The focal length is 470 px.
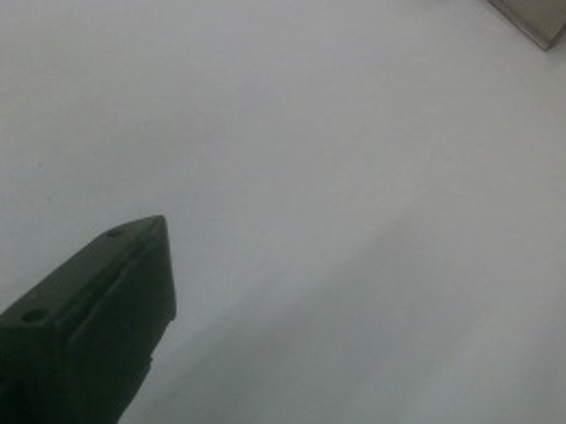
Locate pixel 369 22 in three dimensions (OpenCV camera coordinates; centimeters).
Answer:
(4.0, -8.8, 21.2)

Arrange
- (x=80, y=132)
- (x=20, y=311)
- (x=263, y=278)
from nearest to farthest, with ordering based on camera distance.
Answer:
(x=20, y=311) → (x=263, y=278) → (x=80, y=132)

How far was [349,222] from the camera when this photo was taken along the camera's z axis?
154 mm

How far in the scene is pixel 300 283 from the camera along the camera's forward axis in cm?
14.2

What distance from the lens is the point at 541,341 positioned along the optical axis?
138mm

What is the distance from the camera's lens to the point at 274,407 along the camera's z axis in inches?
4.82

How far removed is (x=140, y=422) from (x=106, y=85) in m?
0.116

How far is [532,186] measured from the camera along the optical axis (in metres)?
0.170

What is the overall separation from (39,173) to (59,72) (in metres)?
0.045

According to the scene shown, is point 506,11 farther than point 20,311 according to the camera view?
Yes

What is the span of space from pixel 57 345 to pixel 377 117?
0.481 ft

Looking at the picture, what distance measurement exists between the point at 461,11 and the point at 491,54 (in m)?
0.032

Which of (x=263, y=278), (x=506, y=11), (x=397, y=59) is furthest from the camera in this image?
(x=506, y=11)

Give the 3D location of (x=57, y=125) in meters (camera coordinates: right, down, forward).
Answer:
(-0.075, -0.029, 0.163)

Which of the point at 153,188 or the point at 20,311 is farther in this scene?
the point at 153,188

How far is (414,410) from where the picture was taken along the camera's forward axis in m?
0.125

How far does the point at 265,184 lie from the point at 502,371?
94 mm

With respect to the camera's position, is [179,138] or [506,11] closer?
[179,138]

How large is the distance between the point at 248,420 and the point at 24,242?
0.266 ft

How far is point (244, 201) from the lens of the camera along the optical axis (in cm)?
15.5

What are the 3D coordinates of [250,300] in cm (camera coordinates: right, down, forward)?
(-0.9, 2.6, 13.8)

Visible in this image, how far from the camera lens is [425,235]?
0.154 metres

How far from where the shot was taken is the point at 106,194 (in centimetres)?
15.1
